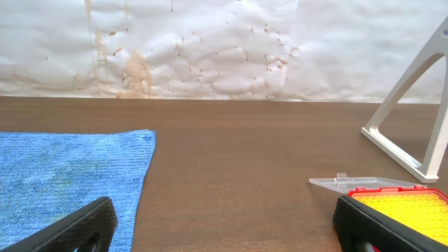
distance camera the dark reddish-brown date no dark reddish-brown date in view
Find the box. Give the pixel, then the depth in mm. [402, 206], 270 millimeters
